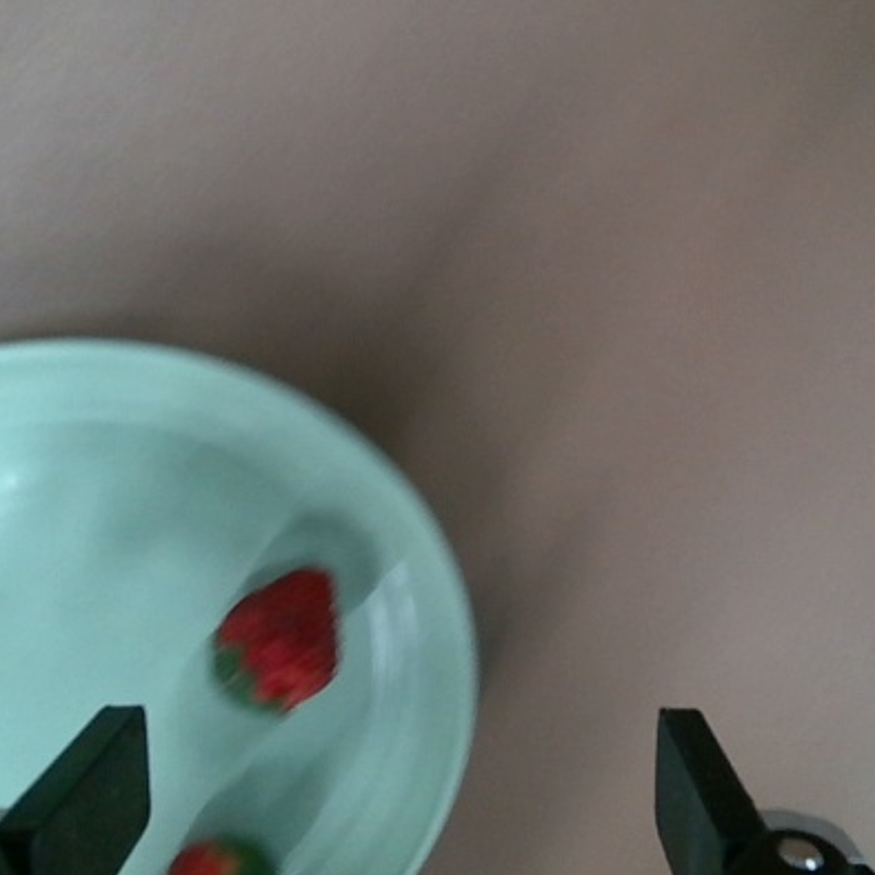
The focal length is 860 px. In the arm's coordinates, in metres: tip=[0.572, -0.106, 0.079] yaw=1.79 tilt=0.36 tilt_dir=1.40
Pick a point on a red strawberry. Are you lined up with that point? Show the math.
Red strawberry: pixel (278, 645)
Where the gripper would land: (330, 575)
Offset right in the picture ≈ -0.016 m
Offset up in the picture ≈ -0.010 m
Picture right, in the arm's axes = (cos(yaw), sin(yaw)) = (cos(1.79), sin(1.79)) = (-0.217, 0.976)
Picture up, in the arm's axes = (-sin(yaw), cos(yaw)) = (-0.976, -0.217)
Move = offset right × picture right + offset up × picture up = -0.016 × (-0.217, 0.976) + (-0.010) × (-0.976, -0.217) = (0.013, -0.013) m
Goal = tip + move = (0.572, -0.106) + (0.013, -0.013) = (0.585, -0.119) m
Length of the move = √(0.013² + (-0.013)²) = 0.018 m
Lined up (within 0.02 m)? 0.018 < 0.02, so yes
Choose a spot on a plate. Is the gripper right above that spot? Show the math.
Plate: pixel (1, 540)
Where the gripper would land: (330, 575)
Offset right in the picture ≈ -0.080 m
Offset up in the picture ≈ 0.019 m
Picture right, in the arm's axes = (cos(yaw), sin(yaw)) = (cos(1.79), sin(1.79)) = (-0.217, 0.976)
Picture up, in the arm's axes = (-sin(yaw), cos(yaw)) = (-0.976, -0.217)
Move = offset right × picture right + offset up × picture up = -0.080 × (-0.217, 0.976) + 0.019 × (-0.976, -0.217) = (-0.001, -0.082) m
Goal = tip + move = (0.572, -0.106) + (-0.001, -0.082) = (0.571, -0.188) m
Length of the move = √((-0.001)² + (-0.082)²) = 0.082 m
Lined up (within 0.02 m)? 0.082 ≥ 0.02, so no
